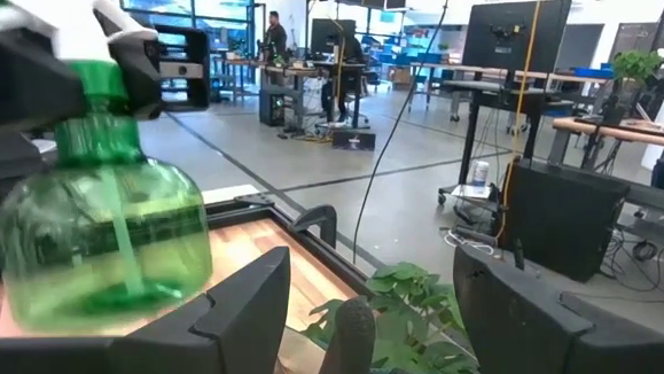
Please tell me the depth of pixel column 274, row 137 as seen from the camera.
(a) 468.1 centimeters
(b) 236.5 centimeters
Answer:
(a)
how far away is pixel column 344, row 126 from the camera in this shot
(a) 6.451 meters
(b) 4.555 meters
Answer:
(b)
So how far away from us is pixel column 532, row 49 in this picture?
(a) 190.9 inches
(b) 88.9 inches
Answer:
(b)
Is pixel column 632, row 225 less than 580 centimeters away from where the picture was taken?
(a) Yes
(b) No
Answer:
(a)
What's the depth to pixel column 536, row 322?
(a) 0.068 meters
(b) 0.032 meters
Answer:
(a)
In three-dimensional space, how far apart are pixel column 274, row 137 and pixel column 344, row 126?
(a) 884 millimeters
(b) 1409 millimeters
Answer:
(a)
